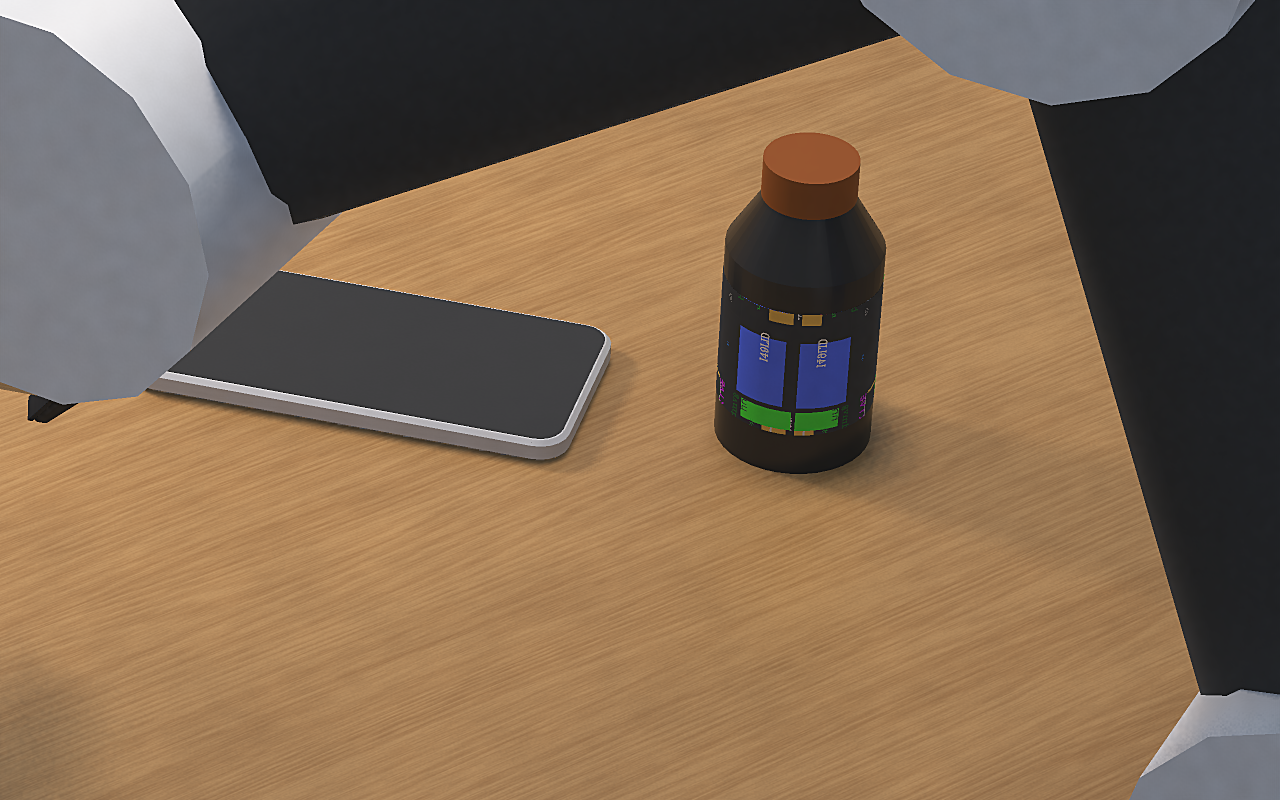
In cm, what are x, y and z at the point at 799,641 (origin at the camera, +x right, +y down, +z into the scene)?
(4.8, 7.2, 139.0)

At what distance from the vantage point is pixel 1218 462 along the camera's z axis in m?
1.049

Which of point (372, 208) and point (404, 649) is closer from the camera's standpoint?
point (404, 649)

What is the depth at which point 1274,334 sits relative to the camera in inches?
40.54

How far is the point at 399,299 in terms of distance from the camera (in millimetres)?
1518

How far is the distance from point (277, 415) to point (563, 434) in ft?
0.305

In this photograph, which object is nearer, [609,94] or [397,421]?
[609,94]

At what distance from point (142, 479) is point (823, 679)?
0.228 metres

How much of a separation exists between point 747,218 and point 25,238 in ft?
1.218

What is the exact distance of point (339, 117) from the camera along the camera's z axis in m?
1.083

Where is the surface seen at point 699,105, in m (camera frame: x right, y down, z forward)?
(0.021, -0.104, 1.642)

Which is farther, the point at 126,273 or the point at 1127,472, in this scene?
the point at 1127,472

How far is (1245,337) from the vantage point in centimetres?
103.1

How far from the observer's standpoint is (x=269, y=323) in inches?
59.19

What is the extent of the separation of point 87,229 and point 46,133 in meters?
0.026

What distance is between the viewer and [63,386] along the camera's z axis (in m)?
1.128

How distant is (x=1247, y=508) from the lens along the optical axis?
105.3 cm
